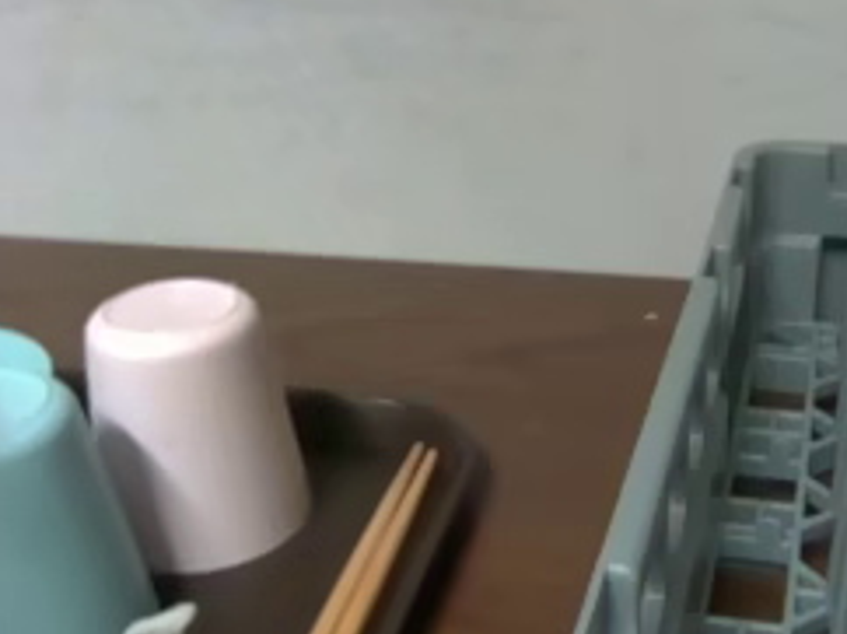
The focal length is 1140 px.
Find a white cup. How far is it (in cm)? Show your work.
Pixel: (187, 387)
Edges: (155, 281), (230, 566)
Apparent span = √((230 − 155)² + (566 − 281)²) = 295 px
Physical span ≈ 10.0 cm
Depth = focal length × physical span / apparent span = 1140 × 10.0 / 295 = 38.6 cm
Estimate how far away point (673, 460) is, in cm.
26.1
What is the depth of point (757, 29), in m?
0.554
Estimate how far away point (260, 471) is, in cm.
37.8
